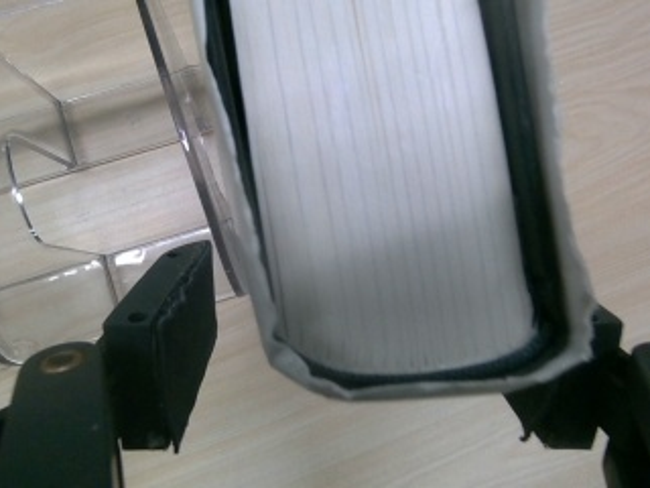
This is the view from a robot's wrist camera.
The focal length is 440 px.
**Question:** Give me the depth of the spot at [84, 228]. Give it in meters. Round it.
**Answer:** 0.25 meters

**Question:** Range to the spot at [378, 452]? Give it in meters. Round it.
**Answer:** 0.27 meters

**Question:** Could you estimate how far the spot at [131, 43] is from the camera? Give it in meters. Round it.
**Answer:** 0.26 meters

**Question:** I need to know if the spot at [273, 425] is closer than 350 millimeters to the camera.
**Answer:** Yes

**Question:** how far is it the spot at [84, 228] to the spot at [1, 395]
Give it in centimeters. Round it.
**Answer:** 10 centimeters

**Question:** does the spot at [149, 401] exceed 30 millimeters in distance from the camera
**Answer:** Yes

